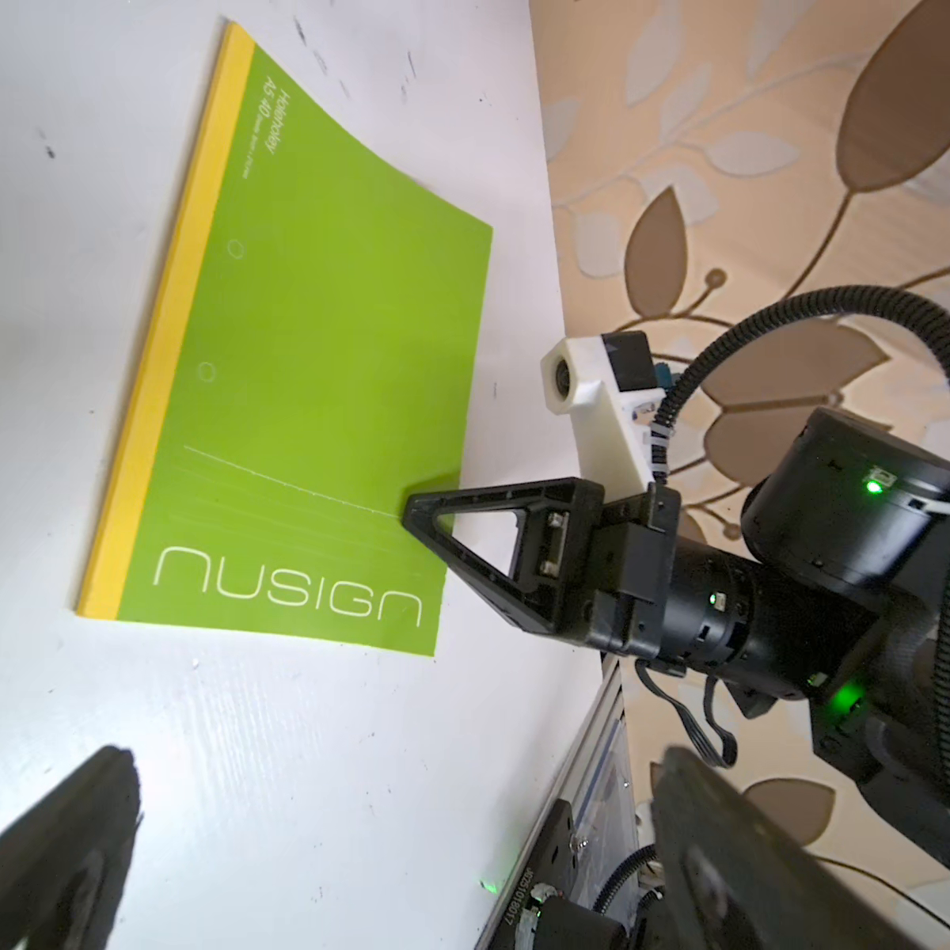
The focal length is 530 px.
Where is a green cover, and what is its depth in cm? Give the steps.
Location: (317, 410)
Endpoints: (276, 632), (386, 164)
Span in the image = √((386 - 276)² + (632 - 164)²) = 481 px
Physical span ≈ 22.9 cm
Distance = focal length × physical span / span in the image = 530 × 22.9 / 481 = 25.2 cm
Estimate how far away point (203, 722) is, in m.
0.186
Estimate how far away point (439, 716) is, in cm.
30.8
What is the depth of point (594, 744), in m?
0.531
